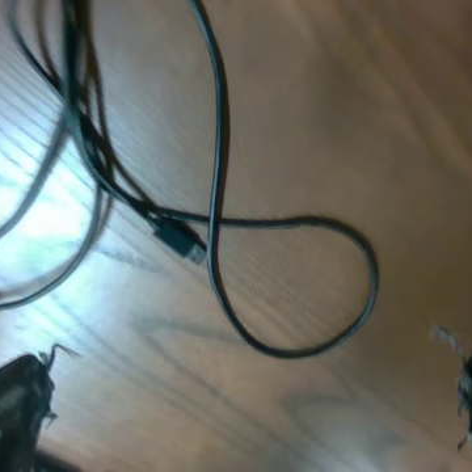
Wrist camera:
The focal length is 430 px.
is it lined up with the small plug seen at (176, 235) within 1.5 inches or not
no
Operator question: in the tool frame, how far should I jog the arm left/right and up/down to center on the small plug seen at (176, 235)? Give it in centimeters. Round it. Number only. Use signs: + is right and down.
-5, 5
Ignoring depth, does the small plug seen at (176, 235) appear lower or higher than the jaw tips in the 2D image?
higher
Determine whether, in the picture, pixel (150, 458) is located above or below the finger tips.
below
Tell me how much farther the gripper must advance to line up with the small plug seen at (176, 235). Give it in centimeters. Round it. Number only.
19
